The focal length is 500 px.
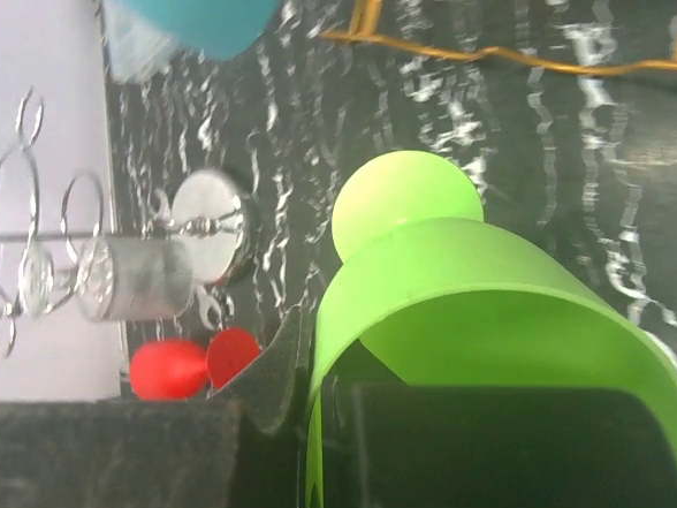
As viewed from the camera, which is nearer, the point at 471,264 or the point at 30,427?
the point at 30,427

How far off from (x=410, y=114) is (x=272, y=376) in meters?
0.387

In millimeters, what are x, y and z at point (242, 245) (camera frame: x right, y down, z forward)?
(-112, -10, 580)

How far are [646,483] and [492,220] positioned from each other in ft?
1.260

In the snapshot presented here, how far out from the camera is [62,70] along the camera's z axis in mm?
849

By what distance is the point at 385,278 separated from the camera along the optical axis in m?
0.110

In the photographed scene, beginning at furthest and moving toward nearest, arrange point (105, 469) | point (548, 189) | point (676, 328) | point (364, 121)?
point (364, 121) → point (548, 189) → point (676, 328) → point (105, 469)

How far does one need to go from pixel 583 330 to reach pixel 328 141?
1.325ft

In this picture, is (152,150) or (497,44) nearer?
(497,44)

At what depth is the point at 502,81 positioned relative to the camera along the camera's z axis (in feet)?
1.267

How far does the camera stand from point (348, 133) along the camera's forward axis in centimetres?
48.5

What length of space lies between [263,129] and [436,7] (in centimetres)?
23.1

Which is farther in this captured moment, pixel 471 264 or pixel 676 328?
pixel 676 328

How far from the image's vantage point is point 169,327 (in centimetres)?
70.8

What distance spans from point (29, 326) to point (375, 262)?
835 mm

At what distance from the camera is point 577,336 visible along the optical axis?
0.422 ft

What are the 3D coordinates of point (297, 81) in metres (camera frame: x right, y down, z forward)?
(-0.043, -0.182, 0.524)

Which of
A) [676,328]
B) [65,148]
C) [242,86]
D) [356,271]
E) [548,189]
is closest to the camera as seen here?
[356,271]

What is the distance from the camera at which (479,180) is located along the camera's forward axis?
0.402 metres

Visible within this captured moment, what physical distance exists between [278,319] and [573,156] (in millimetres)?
344

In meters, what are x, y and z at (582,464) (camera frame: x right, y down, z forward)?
(0.015, 0.013, 0.032)

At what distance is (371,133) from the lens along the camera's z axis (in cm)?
46.8

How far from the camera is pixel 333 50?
0.490m
